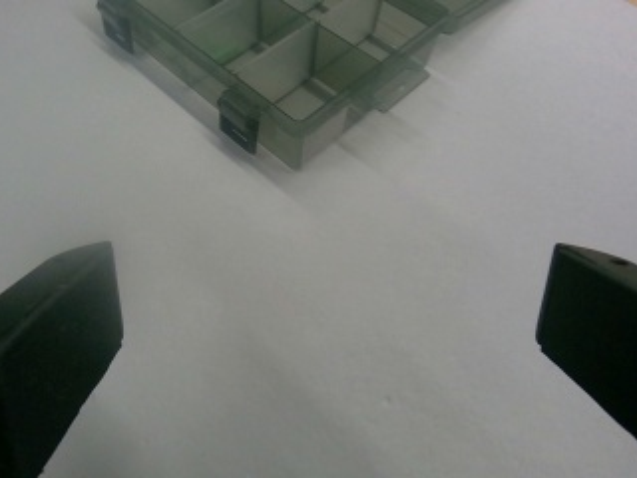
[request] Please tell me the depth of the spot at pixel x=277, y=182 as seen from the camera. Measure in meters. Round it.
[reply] 0.24 m
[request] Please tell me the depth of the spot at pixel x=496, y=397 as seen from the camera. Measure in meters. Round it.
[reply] 0.20 m
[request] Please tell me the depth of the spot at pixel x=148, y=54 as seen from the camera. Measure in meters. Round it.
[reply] 0.28 m
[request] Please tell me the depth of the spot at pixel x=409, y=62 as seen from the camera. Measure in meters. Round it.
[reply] 0.24 m
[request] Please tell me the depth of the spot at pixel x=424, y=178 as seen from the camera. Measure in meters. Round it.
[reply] 0.25 m
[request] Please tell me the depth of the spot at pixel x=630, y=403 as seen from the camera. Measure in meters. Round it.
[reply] 0.08 m
